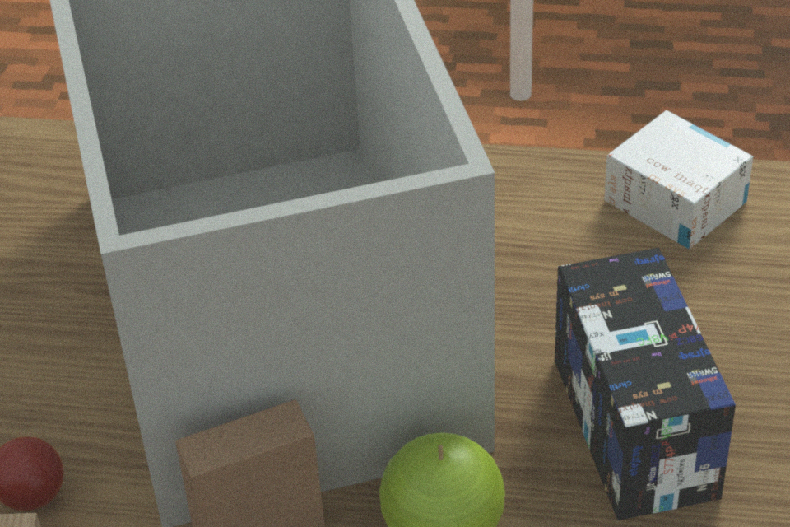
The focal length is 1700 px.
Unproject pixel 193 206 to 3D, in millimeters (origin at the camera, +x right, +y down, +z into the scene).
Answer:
(-139, -39, 1171)

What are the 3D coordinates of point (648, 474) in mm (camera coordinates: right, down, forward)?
(141, 117, 944)

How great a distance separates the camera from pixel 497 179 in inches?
46.59

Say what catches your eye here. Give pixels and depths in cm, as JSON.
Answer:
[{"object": "box", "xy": [677, 179], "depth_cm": 111.3}]

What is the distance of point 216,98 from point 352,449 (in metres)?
0.29

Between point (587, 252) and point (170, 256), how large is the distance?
14.78 inches

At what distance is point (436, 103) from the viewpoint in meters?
0.91

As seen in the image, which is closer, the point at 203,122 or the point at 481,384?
the point at 481,384

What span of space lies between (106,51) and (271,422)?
0.32m

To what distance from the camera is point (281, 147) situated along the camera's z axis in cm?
118.8

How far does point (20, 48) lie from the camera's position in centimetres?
235.6

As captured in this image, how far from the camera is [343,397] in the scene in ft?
3.09

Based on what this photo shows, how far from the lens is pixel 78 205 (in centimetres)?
118.1

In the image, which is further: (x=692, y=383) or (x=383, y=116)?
(x=383, y=116)

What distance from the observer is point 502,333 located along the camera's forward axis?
1077 millimetres

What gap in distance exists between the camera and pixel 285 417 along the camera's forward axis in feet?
2.98

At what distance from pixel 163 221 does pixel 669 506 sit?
0.41 m

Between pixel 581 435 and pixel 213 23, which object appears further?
pixel 213 23
